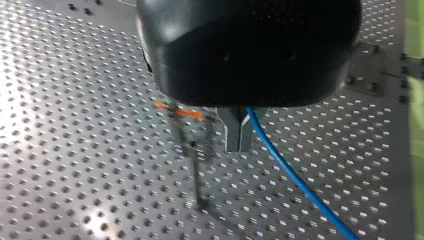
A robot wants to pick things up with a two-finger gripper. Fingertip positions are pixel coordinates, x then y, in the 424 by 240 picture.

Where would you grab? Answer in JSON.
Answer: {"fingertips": [[162, 156], [198, 141]]}

